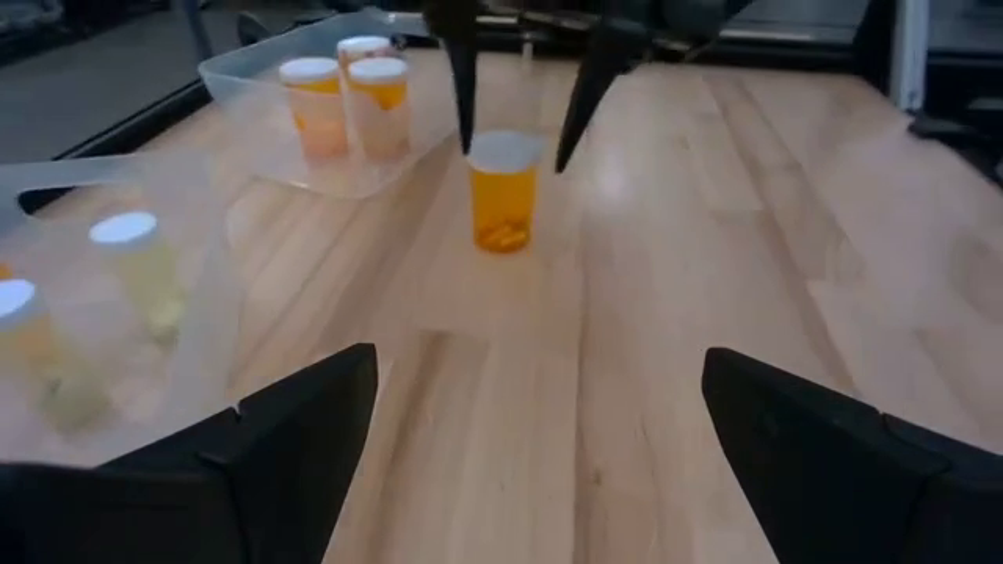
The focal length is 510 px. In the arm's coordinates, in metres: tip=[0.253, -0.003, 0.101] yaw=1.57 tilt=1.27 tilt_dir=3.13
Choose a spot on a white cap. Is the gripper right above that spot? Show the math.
White cap: at (505, 151)
Going straight down, the gripper lands: below the picture
Error right in the picture ≈ -0.009 m
Error up in the picture ≈ 0.219 m
Picture right, in the arm's axes = (cos(yaw), sin(yaw)) = (cos(1.57), sin(1.57)) = (0.001, 1.000)
Picture up, in the arm's axes = (-sin(yaw), cos(yaw)) = (-1.000, 0.001)
Move = error right · picture right + error up · picture up = -0.009 · (0.001, 1.000) + 0.219 · (-1.000, 0.001) = (-0.219, -0.009) m
Goal = tip + move = (0.253, -0.003) + (-0.219, -0.009) = (0.034, -0.012) m
Distance to move = √((-0.219)² + (-0.009)²) = 0.219 m
Lined up (within 0.02 m)? 0.219 ≥ 0.02, so no
